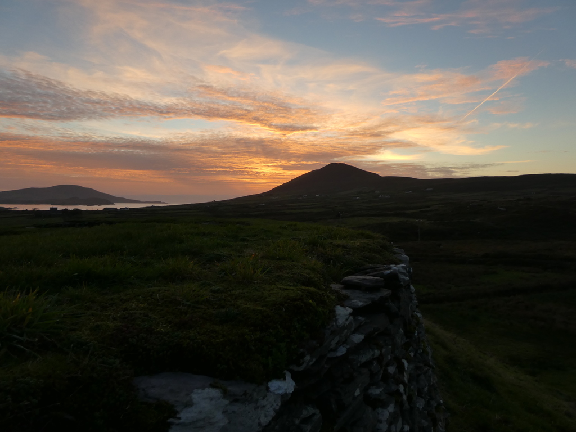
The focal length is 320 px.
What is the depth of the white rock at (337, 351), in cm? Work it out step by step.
Endpoints: (327, 357), (347, 346)
Real size ≈ 38.9 cm
Size in pixels = √((347 - 327)² + (357 - 346)²) = 23 px
Distance from the camera = focal length · real size / size in pixels = 320 · 38.9 / 23 = 541.2 cm
